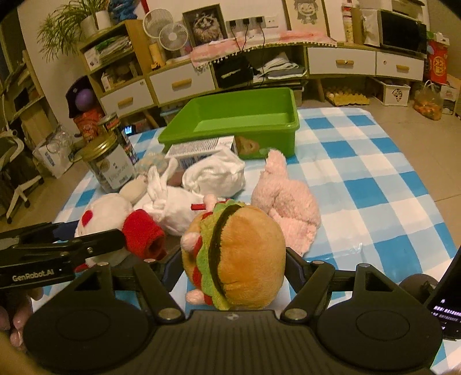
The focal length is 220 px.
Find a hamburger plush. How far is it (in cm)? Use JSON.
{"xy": [232, 247], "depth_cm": 10.1}
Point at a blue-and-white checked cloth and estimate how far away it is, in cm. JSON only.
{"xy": [381, 218], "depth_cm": 22.7}
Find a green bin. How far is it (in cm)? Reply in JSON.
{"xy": [261, 117], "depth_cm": 47.8}
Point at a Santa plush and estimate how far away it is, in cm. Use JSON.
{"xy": [111, 211], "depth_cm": 17.2}
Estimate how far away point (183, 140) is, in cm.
34.8
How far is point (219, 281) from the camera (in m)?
0.10
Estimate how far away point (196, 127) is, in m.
0.51
